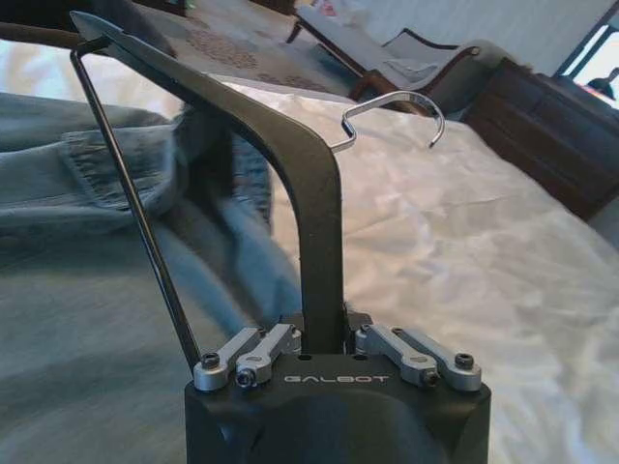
**How far off is point (592, 275) from whoever took this picture?**
around 100.6 centimeters

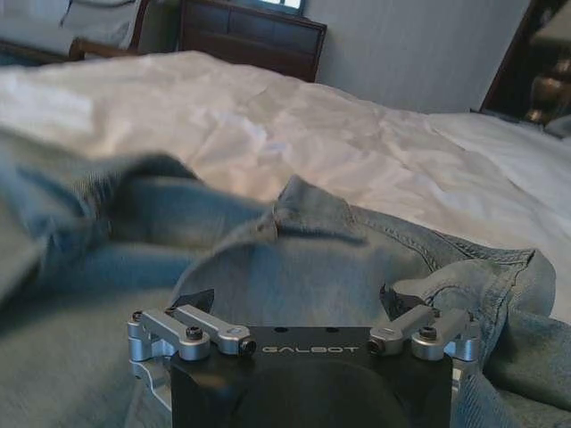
**How far off is the denim at (313, 259) from whoever took this picture?**
around 29.9 centimeters

